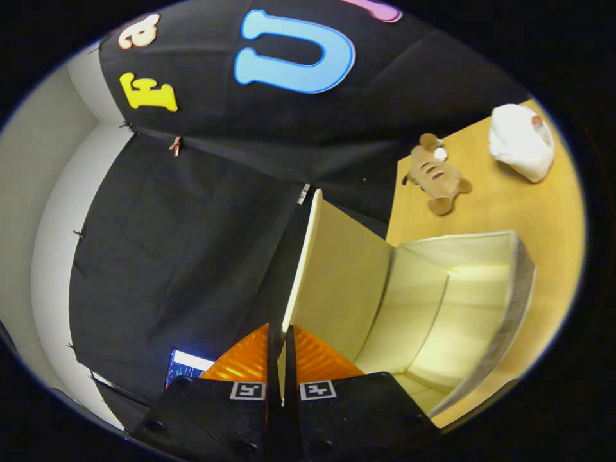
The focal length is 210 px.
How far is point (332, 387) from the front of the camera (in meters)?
0.060

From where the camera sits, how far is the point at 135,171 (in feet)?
2.726

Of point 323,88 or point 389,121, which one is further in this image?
point 389,121

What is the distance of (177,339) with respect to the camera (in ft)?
2.418

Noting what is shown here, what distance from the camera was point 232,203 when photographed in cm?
90.6

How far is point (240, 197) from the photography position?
91.7cm

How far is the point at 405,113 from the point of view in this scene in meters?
0.479

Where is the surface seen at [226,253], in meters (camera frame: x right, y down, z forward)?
(-0.354, 0.110, 0.863)

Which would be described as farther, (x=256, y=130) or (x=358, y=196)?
(x=358, y=196)

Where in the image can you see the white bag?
[521,141]

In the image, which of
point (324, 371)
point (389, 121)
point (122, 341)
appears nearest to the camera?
point (324, 371)

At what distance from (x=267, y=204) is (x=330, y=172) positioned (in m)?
0.327

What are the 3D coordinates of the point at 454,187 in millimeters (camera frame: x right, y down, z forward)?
(322, -111, 367)

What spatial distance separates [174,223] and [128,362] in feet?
3.323

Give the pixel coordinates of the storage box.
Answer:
(464, 301)

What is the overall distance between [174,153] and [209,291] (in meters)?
0.840

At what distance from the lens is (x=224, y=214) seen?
89.0 centimetres

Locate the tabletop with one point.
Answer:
(547, 212)

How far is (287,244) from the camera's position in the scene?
3.008 ft

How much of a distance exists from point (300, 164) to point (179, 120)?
0.640 meters

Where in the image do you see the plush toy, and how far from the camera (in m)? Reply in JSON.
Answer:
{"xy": [437, 176], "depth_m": 0.401}
